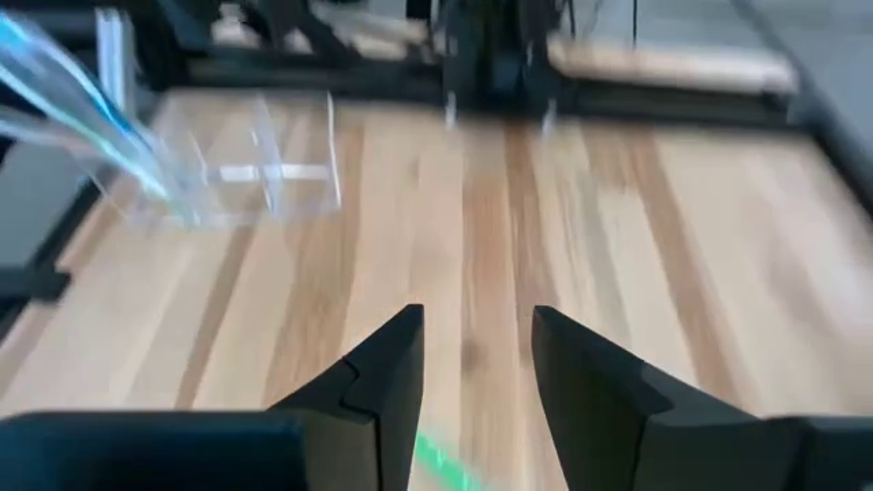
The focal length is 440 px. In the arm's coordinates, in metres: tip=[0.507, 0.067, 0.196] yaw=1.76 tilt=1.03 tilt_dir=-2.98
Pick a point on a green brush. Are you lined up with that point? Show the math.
Green brush: at (439, 458)
Going straight down, the gripper lands at: (433, 486)
Gap right in the image ~ 0.004 m
Gap up in the image ~ 0.015 m
Image right, in the arm's axes = (cos(yaw), sin(yaw)) = (cos(1.76), sin(1.76)) = (-0.188, 0.982)
Image up, in the arm's axes = (-sin(yaw), cos(yaw)) = (-0.982, -0.188)
Move = gap right * image right + gap up * image up = 0.004 * (-0.188, 0.982) + 0.015 * (-0.982, -0.188) = (-0.015, 0.001) m
Target = tip + move = (0.507, 0.067) + (-0.015, 0.001) = (0.492, 0.068) m
Distance to move = sqrt((-0.015)**2 + 0.001**2) = 0.015 m
Lined up (within 0.02 m)? 0.015 < 0.02, so yes
